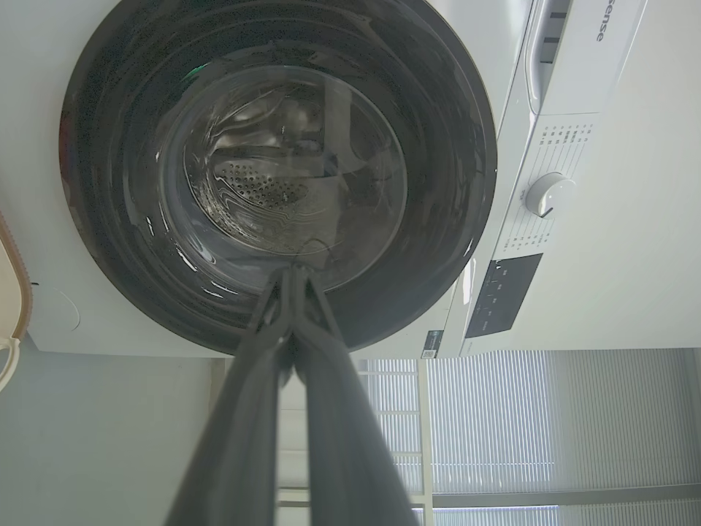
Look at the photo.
From the lens, the point at (x=592, y=74) is about 409 millimeters away.
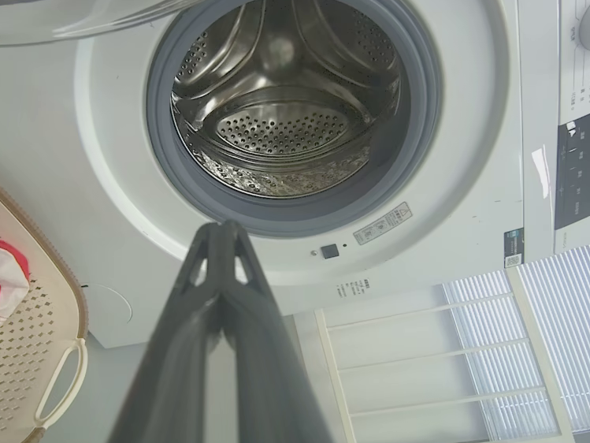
From the lens, the point at (x=484, y=218) is about 535 millimeters away.
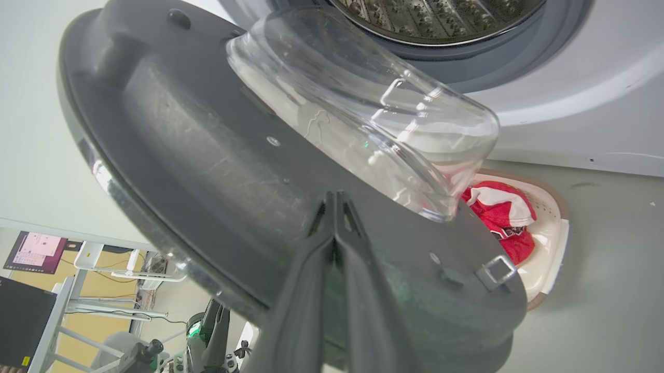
From the lens, the point at (x=599, y=160) is about 410 millimeters away.
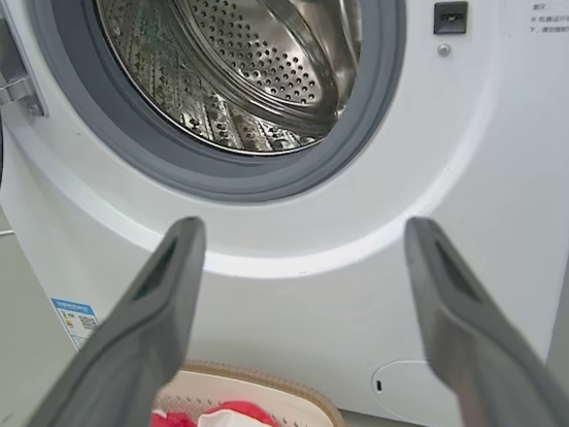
From the lens, the point at (x=469, y=23) is about 346 millimeters away.
